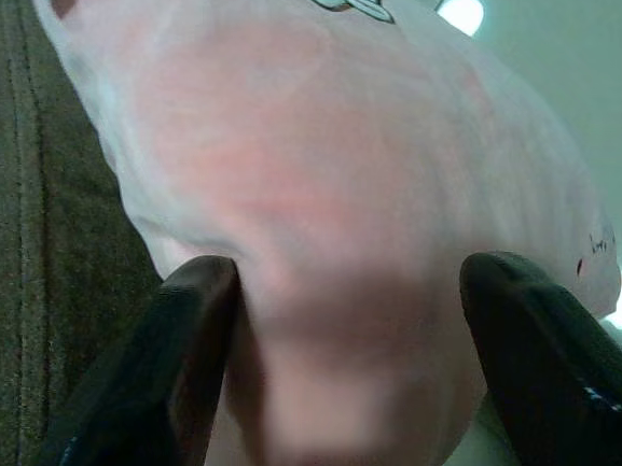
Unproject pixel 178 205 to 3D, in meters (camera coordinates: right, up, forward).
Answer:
(-0.031, 0.007, 0.103)

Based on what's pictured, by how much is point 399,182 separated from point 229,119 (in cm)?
4.2

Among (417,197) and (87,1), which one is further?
(87,1)

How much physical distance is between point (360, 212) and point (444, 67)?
91 mm

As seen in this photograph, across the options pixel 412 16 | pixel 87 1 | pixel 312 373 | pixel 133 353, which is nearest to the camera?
pixel 133 353

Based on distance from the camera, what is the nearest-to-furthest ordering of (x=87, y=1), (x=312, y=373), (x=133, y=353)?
(x=133, y=353) → (x=312, y=373) → (x=87, y=1)

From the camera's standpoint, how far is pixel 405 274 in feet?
0.320

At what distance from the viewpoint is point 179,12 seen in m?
0.117

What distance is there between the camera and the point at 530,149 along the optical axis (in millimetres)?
184

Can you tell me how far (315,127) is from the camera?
0.102 m

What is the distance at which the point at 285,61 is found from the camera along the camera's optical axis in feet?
0.364

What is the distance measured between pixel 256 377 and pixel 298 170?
45mm

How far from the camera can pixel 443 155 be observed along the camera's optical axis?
122mm

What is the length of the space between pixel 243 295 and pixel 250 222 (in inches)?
0.62

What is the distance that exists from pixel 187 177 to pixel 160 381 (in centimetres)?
5.3

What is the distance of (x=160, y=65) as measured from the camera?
0.374 ft

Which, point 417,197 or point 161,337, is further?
point 417,197

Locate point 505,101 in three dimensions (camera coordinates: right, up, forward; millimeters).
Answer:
(81, 55, 181)

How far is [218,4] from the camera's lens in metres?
0.116

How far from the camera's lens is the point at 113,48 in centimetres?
12.7

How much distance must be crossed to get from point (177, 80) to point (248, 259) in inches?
2.00

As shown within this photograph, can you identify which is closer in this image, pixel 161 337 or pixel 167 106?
pixel 161 337

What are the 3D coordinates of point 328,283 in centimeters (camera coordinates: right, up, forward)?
(0.4, -1.0, 9.1)
